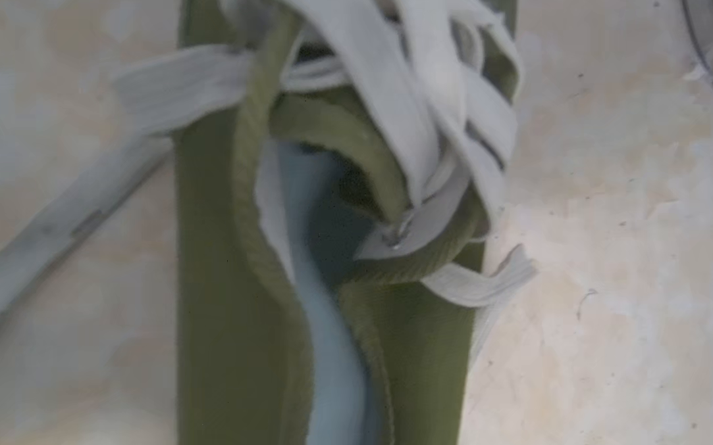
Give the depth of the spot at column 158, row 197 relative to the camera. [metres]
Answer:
Roughly 0.139 metres
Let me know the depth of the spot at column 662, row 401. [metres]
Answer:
Roughly 0.209 metres
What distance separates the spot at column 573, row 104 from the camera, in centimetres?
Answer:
Roughly 20.5 centimetres
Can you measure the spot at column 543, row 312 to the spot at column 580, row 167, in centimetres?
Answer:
Roughly 6.6 centimetres
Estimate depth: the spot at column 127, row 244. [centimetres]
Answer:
Roughly 13.4 centimetres
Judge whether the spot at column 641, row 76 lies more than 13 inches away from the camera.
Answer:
No
